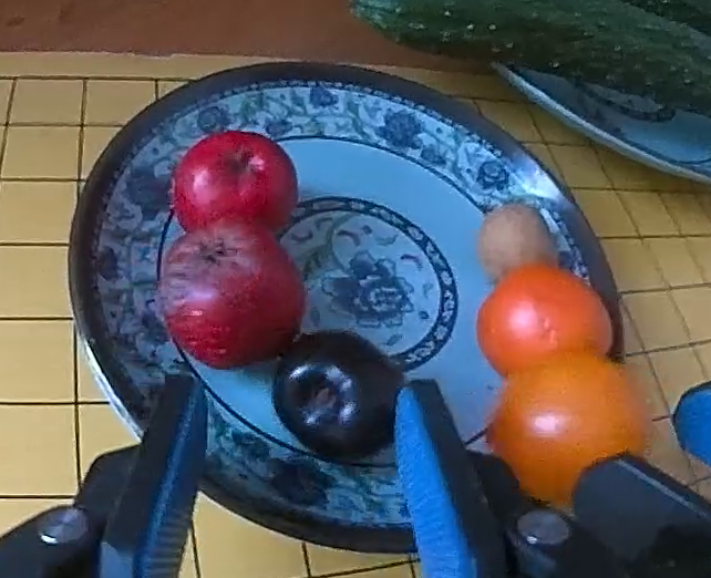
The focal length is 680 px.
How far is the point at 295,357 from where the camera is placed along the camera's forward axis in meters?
0.139

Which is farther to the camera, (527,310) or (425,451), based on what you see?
(527,310)

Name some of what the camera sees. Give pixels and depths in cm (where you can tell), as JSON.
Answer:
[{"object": "blue patterned plate", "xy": [209, 119]}, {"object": "small brown fruit", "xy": [516, 241], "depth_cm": 17.9}, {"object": "dark plum", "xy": [332, 389], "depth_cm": 13.3}]

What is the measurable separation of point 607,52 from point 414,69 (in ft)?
0.247

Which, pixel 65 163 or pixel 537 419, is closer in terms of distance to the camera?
pixel 537 419

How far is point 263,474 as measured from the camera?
14.0 centimetres

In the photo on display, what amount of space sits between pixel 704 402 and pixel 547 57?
4.88 inches

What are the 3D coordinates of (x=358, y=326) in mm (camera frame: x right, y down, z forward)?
(1, 9, 173)

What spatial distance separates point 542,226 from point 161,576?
138 mm

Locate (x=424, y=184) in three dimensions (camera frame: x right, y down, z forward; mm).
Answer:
(22, -32, 208)

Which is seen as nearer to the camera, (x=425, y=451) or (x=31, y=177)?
(x=425, y=451)

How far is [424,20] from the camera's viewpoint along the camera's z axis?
0.199 m

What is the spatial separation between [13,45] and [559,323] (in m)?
0.198

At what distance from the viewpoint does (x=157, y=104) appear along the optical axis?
0.179 m

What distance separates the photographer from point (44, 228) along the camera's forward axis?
0.544 ft

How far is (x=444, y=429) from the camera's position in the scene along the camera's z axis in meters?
0.106

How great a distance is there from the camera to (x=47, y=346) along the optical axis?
14.9 centimetres

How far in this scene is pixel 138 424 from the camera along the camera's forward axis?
129 millimetres
